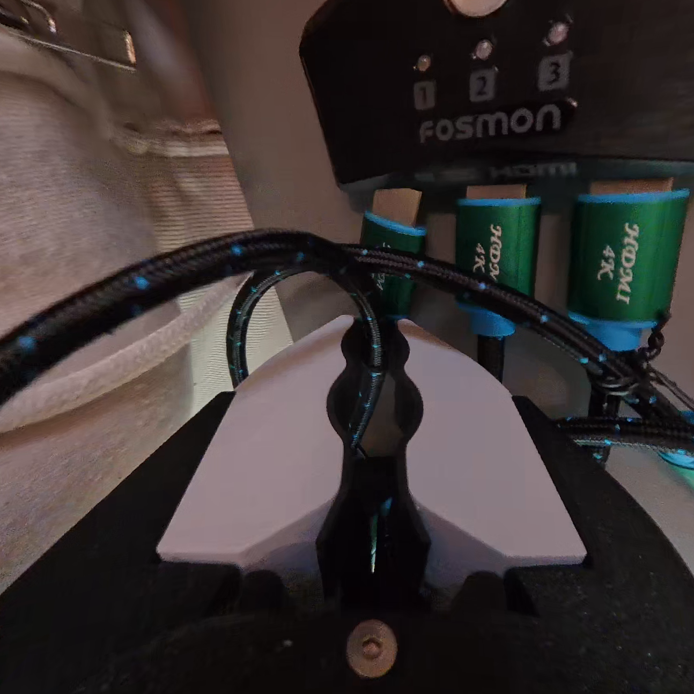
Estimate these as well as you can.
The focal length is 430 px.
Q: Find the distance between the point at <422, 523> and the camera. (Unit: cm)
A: The camera is 7 centimeters from the point at <422, 523>.
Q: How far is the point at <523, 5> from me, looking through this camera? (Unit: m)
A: Around 0.07 meters.
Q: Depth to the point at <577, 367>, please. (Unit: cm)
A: 12 centimeters, roughly.
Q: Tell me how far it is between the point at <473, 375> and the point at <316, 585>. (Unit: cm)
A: The distance is about 5 centimeters.
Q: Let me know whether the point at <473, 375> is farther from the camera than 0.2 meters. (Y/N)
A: N
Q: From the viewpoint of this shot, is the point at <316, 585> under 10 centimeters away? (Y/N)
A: Y
